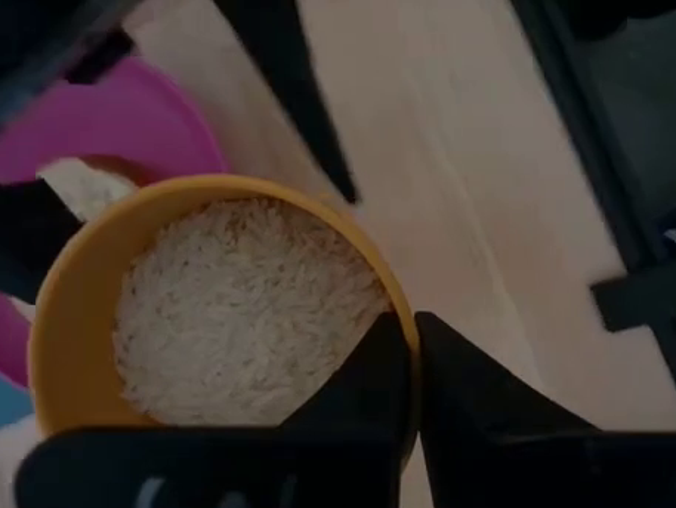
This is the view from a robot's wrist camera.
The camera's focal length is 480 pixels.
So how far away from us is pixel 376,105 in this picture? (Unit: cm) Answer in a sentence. Pixel 376,105 sits about 26.0 cm away.
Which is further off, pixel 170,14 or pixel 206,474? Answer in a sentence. My answer is pixel 170,14.
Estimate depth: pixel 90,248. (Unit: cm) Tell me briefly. Looks like 10.8 cm.
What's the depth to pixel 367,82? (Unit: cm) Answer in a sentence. Its depth is about 26.1 cm.
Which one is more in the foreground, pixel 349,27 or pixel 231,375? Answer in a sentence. That's pixel 231,375.
